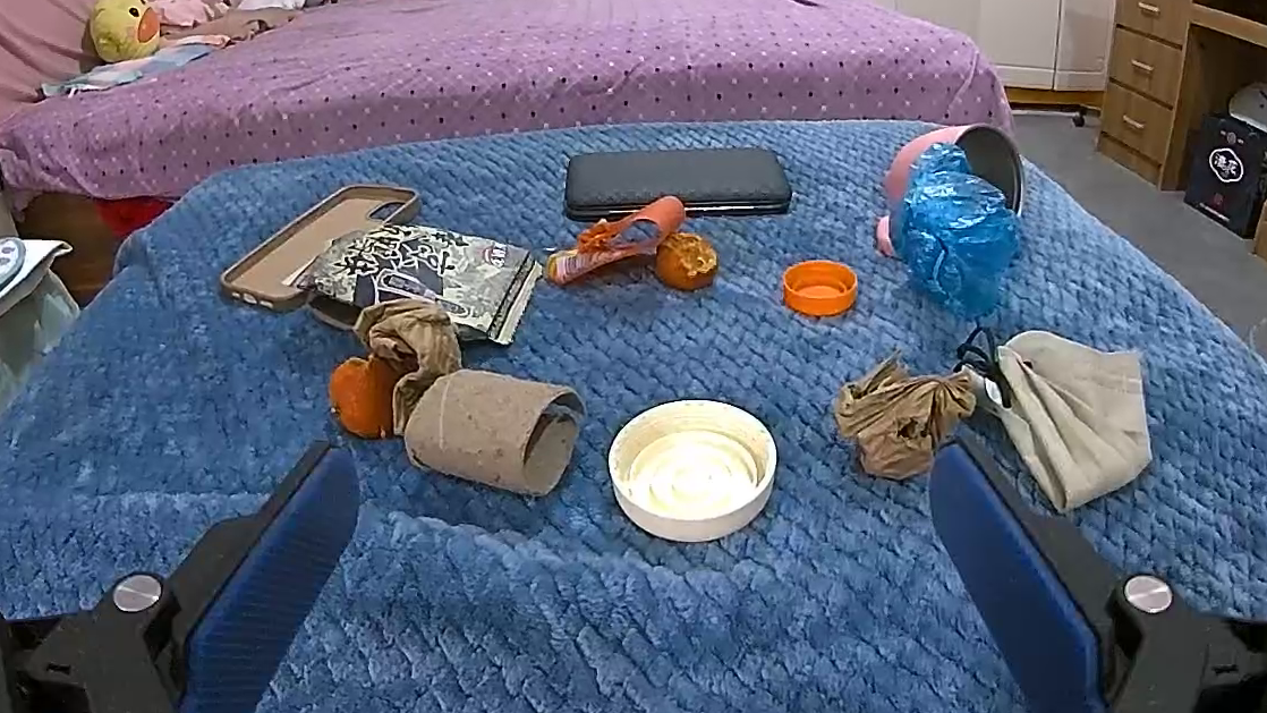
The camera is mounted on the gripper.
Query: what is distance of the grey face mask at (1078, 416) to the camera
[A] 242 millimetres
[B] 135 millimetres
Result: A
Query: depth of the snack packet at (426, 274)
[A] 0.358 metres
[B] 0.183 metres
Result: A
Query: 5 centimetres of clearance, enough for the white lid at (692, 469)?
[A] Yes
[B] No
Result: B
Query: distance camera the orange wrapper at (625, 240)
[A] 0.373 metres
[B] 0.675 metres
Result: A
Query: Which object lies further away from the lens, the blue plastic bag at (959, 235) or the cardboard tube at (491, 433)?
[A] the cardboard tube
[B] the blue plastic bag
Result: B
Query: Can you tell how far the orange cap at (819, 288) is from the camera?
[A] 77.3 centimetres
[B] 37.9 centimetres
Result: B
